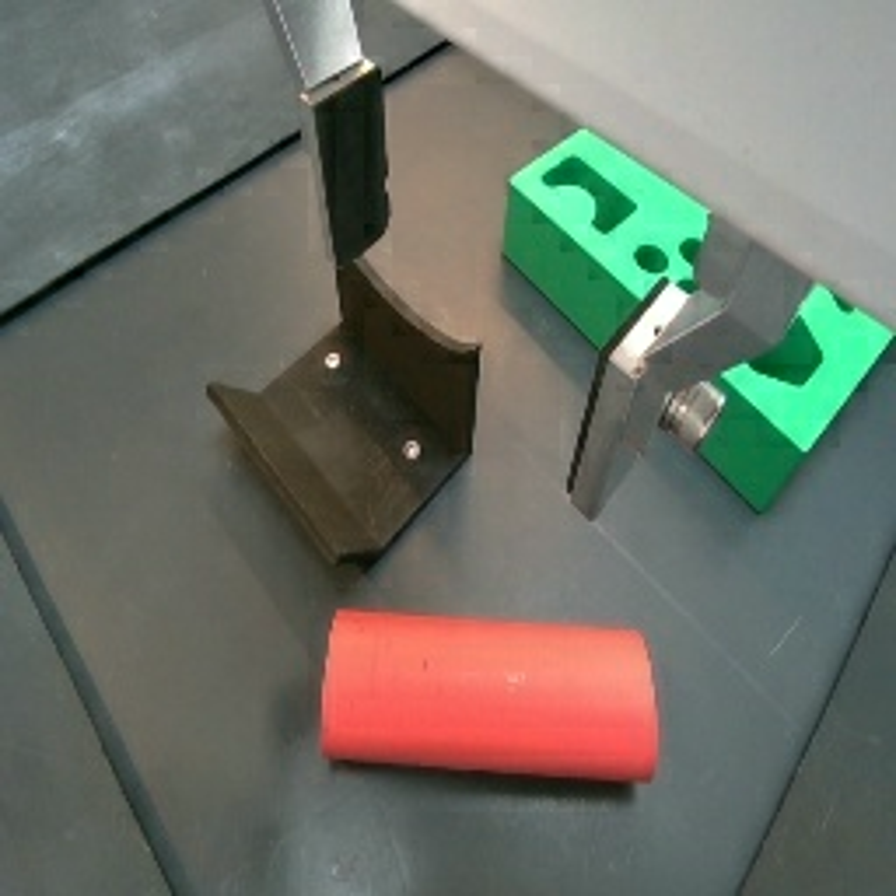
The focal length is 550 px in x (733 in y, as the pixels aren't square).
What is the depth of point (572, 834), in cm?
25.3
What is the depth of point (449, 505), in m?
0.329
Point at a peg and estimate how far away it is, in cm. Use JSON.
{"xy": [491, 694], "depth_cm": 24.5}
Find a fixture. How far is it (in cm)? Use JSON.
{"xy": [355, 418], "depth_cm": 34.7}
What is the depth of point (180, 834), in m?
0.251
